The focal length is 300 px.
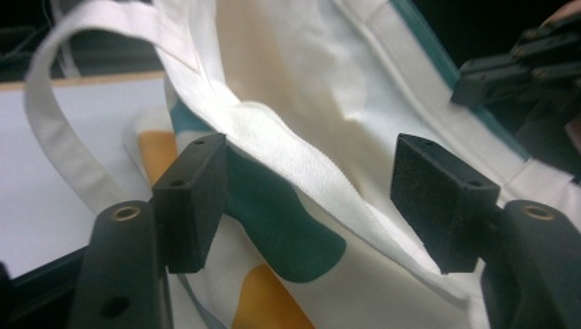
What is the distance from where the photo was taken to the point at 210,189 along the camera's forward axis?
0.292 ft

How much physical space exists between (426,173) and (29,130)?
36.8 cm

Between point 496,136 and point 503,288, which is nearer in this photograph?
point 503,288

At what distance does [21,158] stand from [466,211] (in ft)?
1.152

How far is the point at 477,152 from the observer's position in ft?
0.680

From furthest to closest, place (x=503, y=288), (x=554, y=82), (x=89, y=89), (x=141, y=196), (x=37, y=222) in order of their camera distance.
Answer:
1. (x=89, y=89)
2. (x=141, y=196)
3. (x=37, y=222)
4. (x=554, y=82)
5. (x=503, y=288)

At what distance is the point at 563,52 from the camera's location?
7.66 inches

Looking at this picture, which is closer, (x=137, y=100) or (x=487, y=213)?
(x=487, y=213)

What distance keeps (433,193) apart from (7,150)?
1.170 ft

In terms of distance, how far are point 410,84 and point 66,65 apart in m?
1.780

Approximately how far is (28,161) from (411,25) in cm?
34.3

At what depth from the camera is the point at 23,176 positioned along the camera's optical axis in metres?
0.258

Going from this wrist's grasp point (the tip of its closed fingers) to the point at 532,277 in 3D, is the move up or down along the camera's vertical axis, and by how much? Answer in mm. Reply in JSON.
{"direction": "down", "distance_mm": 26}

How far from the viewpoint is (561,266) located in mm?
55

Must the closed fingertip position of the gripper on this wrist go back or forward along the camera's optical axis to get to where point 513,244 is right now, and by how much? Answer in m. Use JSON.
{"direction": "back", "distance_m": 0.044}

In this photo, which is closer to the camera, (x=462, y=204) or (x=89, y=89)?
(x=462, y=204)

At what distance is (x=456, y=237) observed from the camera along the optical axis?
3.14 inches

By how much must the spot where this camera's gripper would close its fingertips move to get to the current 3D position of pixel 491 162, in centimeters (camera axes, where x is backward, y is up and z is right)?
(-9.9, -0.3, 13.6)

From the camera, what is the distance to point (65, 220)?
23.8 cm

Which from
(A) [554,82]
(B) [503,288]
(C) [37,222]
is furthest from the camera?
(C) [37,222]

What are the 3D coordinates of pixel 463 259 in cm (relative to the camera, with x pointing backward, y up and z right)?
(-8.2, -2.6, 4.8)

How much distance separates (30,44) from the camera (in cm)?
153.7

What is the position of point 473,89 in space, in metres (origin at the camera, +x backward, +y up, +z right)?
(-0.189, 0.048, 0.117)

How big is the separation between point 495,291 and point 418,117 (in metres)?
0.163

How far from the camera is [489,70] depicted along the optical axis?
192 millimetres

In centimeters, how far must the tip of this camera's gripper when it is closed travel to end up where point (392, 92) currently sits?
14.1

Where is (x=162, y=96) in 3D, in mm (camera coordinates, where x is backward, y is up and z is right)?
(-404, 93, -175)
